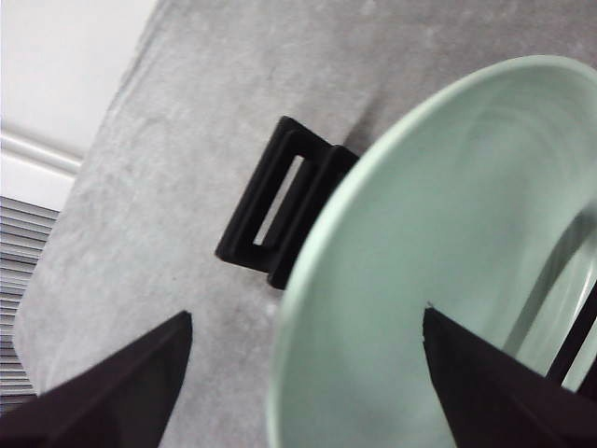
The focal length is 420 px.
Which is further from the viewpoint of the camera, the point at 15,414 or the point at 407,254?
the point at 407,254

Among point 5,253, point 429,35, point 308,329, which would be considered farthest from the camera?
point 5,253

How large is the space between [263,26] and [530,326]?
427 mm

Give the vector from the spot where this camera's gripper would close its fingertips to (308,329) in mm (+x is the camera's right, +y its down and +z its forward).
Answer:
(0, 4, 7)

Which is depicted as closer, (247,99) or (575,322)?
(575,322)

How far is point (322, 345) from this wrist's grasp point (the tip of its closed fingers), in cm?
2.1

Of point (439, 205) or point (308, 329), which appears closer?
point (308, 329)

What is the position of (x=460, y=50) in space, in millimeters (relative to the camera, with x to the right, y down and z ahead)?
(120, -134, 330)

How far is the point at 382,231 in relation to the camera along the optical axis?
14.4 centimetres

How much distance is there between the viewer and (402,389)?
0.178 metres

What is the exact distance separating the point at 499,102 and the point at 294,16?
1.234 feet

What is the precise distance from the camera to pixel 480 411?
0.293 ft

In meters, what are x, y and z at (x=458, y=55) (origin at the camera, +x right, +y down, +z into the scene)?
(0.119, -0.130, 0.329)

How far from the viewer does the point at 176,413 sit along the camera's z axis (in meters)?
0.411

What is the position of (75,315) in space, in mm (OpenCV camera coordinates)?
(-314, 126, 576)

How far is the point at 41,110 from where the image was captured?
121.4 cm

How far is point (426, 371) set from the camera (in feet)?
0.603

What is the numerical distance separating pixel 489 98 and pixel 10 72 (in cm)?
134.8

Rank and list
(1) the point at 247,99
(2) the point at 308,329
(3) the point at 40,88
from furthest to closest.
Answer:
1. (3) the point at 40,88
2. (1) the point at 247,99
3. (2) the point at 308,329

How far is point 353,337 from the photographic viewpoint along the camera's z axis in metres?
0.152

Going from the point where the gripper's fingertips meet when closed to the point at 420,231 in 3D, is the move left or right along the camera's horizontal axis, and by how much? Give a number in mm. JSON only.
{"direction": "right", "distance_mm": 41}

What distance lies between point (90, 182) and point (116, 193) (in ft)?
0.289

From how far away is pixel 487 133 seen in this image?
15.2 centimetres

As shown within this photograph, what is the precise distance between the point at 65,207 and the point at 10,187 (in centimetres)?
72.8

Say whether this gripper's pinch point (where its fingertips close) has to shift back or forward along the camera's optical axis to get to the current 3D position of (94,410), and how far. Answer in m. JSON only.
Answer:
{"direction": "back", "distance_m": 0.047}

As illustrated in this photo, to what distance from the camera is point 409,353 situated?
0.174 m

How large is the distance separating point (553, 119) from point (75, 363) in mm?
591
